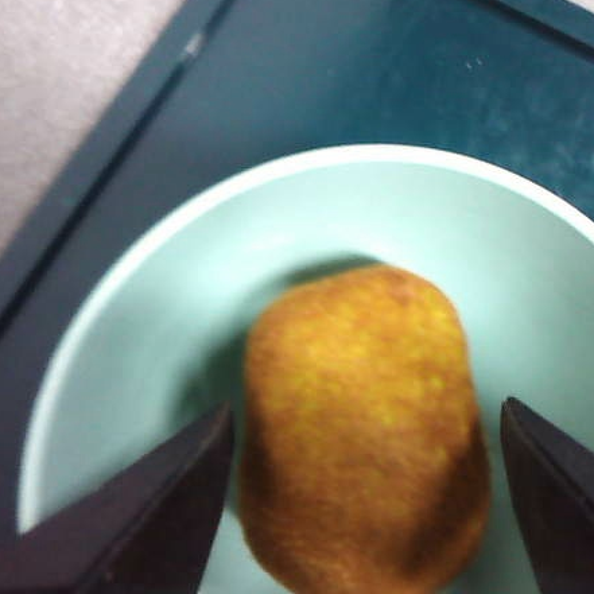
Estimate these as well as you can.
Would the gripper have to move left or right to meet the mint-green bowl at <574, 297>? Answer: For the mint-green bowl at <574, 297>, it's right.
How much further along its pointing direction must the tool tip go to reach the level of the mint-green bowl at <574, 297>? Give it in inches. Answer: Looks like 0.7 inches.
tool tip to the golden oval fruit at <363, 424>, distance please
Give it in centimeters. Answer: My estimate: 0.7 centimeters.
